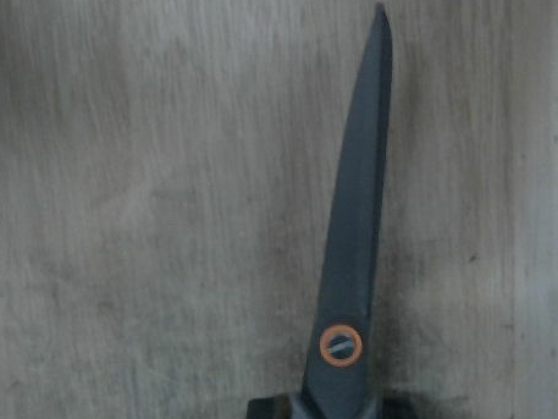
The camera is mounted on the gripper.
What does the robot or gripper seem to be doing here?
It seems to be reaching for or holding the scissors over the surface.
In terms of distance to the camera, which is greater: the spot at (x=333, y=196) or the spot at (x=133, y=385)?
spot at (x=133, y=385)
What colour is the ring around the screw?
The ring around the screw is orange.
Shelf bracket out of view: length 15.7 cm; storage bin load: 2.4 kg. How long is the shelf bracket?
15.7 cm
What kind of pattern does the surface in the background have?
It has a streaky, wood-like grain.
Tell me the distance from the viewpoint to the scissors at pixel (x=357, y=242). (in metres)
0.136
